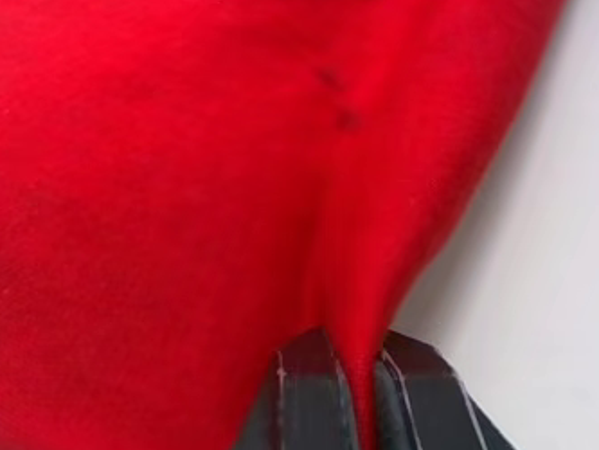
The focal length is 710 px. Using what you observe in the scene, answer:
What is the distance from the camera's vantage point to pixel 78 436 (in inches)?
3.50

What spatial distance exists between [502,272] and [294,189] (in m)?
0.034

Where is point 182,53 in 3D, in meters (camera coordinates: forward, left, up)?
(0.122, 0.020, 0.029)

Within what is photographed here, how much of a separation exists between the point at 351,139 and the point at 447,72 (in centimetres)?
1.8

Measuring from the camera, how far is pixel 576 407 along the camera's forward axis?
9.6cm

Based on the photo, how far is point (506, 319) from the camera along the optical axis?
104mm

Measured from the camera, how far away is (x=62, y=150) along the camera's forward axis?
4.31 inches

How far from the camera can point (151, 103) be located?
11.6cm

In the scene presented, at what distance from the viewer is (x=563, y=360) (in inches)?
3.95

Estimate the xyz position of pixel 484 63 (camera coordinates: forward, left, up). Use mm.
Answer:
(113, -28, 25)

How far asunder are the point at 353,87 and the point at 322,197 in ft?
0.083

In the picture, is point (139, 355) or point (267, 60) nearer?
point (139, 355)

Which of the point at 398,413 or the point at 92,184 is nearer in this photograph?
the point at 398,413

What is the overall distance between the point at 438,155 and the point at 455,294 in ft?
0.068

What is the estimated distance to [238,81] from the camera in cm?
12.1

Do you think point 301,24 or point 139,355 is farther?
point 301,24

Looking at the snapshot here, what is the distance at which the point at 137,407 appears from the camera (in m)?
0.089

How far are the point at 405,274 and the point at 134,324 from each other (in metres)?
0.036

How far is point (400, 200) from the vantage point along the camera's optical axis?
0.096 meters

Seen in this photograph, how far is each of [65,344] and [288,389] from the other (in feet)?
0.122

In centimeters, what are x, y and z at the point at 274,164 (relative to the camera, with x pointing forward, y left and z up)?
(10.9, 0.4, 0.9)
